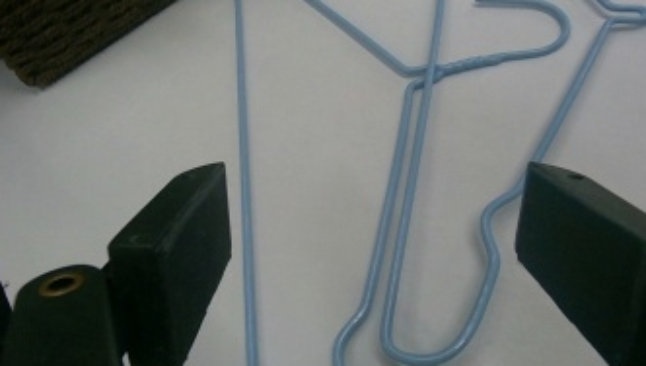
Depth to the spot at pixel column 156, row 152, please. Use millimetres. 256 millimetres
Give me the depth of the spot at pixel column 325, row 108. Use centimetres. 25 centimetres
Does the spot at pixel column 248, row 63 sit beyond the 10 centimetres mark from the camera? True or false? true
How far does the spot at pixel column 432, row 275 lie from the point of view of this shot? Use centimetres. 18 centimetres
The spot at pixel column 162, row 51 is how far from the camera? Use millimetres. 311 millimetres
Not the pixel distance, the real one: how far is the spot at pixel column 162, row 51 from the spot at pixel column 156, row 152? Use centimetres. 10 centimetres
